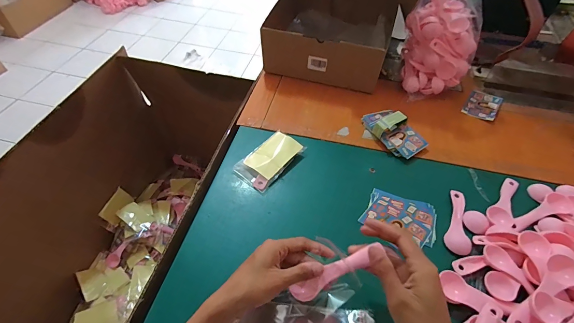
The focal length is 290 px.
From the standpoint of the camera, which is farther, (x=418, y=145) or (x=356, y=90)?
(x=356, y=90)

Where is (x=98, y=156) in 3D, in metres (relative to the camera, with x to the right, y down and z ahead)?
(-0.475, -0.014, 0.742)

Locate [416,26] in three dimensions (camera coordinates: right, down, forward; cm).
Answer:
(25.8, -26.9, 58.6)

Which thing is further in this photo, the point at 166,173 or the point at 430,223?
the point at 166,173

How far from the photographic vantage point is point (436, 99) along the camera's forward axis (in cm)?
62.2

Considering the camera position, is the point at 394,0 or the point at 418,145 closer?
the point at 418,145

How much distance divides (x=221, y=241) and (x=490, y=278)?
0.359 meters

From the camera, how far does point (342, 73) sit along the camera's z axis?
0.618m

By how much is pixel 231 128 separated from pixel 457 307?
44.6cm

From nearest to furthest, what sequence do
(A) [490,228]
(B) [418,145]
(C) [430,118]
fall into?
(A) [490,228]
(B) [418,145]
(C) [430,118]

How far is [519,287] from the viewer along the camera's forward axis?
0.370 meters

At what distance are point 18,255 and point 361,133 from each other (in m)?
0.732

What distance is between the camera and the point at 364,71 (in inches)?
23.80

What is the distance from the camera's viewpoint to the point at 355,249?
32.9cm

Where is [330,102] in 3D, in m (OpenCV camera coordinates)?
(0.089, -0.122, 0.609)

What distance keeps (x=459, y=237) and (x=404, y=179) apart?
0.120m

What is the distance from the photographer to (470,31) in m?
0.587

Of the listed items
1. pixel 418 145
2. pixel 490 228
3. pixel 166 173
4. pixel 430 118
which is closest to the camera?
pixel 490 228

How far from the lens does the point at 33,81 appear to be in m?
1.777

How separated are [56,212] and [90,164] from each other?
128 millimetres

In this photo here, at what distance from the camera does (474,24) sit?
59.3 cm

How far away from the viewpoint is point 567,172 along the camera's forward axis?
510mm

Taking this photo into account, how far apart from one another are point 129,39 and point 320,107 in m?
2.148
